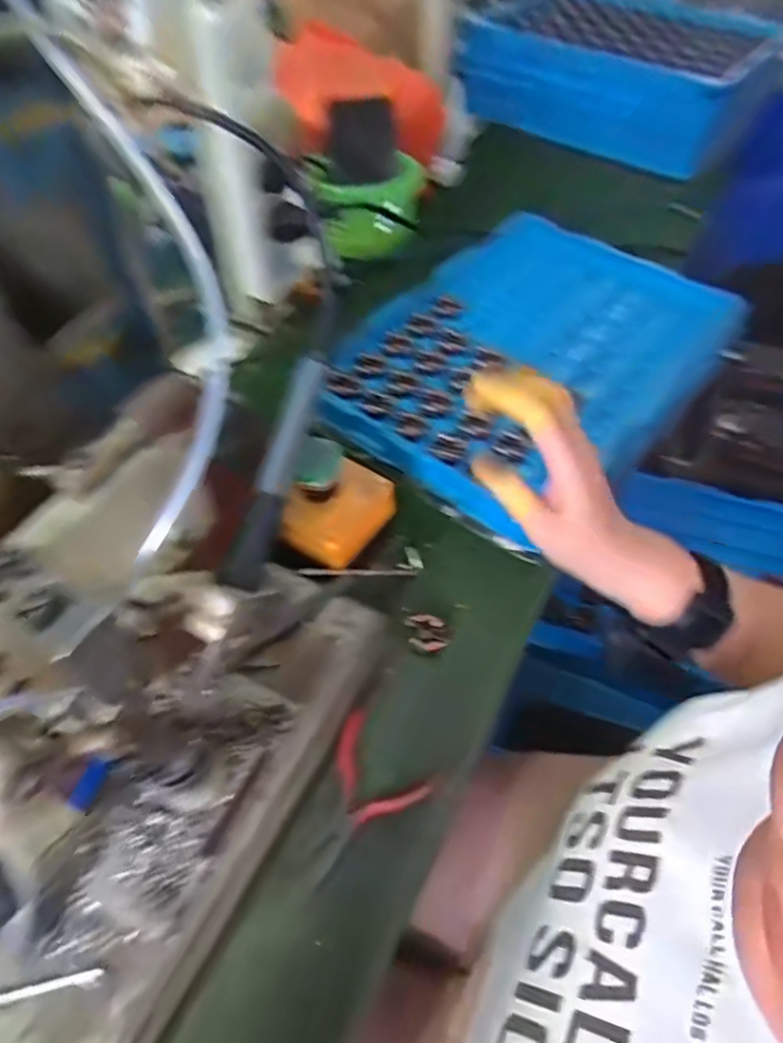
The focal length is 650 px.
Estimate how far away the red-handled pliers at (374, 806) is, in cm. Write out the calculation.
Edges: (318, 885), (429, 781)
Actual span parallel to the image plane ≈ 9.4 cm
Span in the image = sqrt((429 - 318)^2 + (885 - 781)^2) = 152 px
Distance from the camera = focal length * actual span / span in the image = 650 * 9.4 / 152 = 40.2 cm
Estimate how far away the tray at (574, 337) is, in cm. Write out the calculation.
Edges: (602, 242), (433, 495)
Actual span parallel to the image plane ≈ 28.6 cm
Span in the image = sqrt((602 - 433)^2 + (495 - 242)^2) = 304 px
Distance from the camera = focal length * actual span / span in the image = 650 * 28.6 / 304 = 61.2 cm
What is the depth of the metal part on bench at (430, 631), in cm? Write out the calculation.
Edges: (407, 634), (452, 634)
Actual span parallel to the image plane ≈ 3.2 cm
Span in the image = 452 - 407 = 45 px
Distance from the camera = focal length * actual span / span in the image = 650 * 3.2 / 45 = 46.2 cm
